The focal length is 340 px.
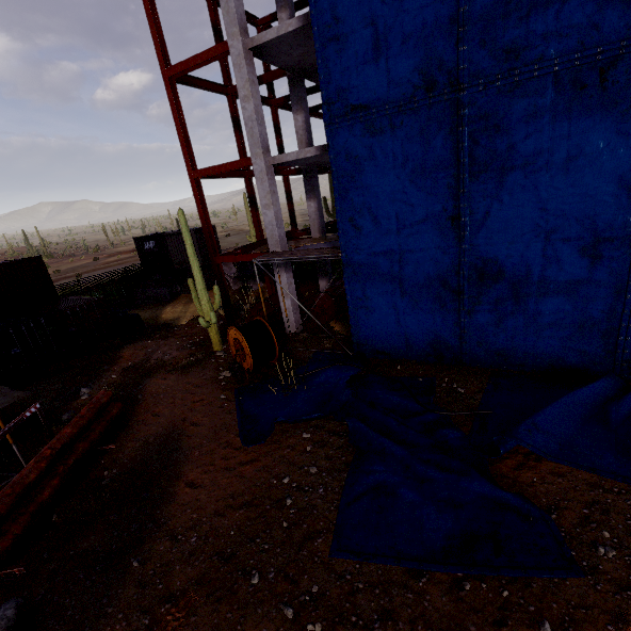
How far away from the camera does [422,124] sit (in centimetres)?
946

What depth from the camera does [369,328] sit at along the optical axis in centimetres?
1251

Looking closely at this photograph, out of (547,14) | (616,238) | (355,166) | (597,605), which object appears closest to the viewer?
(597,605)

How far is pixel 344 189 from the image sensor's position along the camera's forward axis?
11123 mm

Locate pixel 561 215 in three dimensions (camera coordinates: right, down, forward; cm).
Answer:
(635, -256, 869)

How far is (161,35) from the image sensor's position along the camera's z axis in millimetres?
14769

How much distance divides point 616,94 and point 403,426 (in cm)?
902

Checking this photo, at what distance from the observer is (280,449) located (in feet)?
29.3

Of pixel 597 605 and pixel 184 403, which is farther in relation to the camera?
pixel 184 403

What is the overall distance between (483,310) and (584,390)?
3284mm

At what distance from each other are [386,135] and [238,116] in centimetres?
1214

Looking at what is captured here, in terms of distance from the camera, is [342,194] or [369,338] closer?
[342,194]

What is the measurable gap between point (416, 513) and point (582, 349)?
7038mm

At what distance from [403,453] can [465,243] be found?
6.23 metres

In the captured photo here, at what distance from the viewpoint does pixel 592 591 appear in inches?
191

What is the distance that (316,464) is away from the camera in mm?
8202

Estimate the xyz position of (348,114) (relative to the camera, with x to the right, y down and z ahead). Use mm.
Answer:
(983, -5973, 10283)

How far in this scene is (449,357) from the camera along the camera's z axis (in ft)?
37.6

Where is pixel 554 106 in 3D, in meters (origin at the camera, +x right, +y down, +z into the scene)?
(5.67, -4.95, 8.04)

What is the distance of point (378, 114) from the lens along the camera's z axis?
9.89 m

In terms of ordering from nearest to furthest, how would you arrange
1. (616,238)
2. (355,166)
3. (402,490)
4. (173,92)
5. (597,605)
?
1. (597,605)
2. (402,490)
3. (616,238)
4. (355,166)
5. (173,92)

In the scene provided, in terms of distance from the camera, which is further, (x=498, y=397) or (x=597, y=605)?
(x=498, y=397)

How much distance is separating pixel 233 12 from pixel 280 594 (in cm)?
1712
